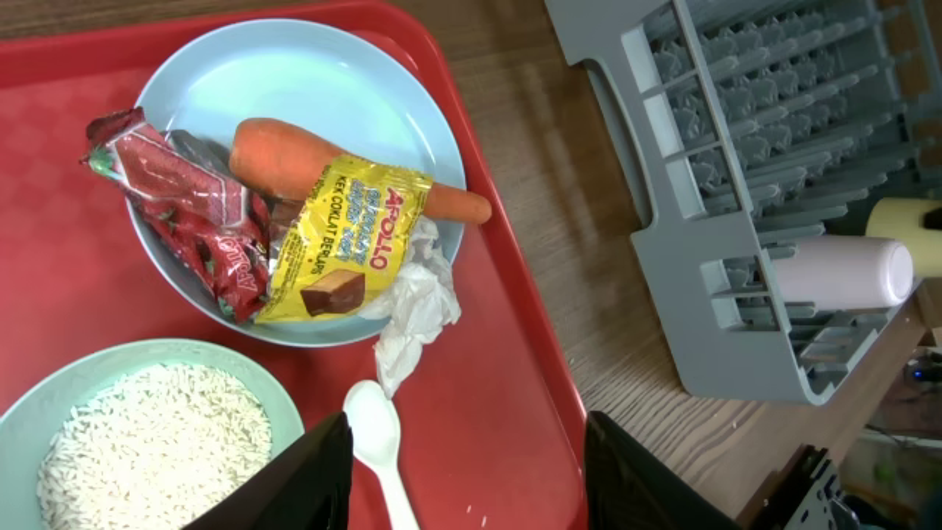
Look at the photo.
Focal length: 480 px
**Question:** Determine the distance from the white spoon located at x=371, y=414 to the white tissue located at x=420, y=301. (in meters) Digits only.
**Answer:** 0.081

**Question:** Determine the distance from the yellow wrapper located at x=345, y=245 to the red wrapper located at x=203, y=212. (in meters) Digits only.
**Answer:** 0.070

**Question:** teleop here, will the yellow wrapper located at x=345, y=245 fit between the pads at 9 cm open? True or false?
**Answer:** true

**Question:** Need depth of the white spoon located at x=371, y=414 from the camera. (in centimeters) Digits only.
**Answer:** 27.7

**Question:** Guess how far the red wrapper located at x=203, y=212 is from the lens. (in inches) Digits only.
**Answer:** 8.7

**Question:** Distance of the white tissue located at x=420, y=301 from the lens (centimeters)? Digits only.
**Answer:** 24.7

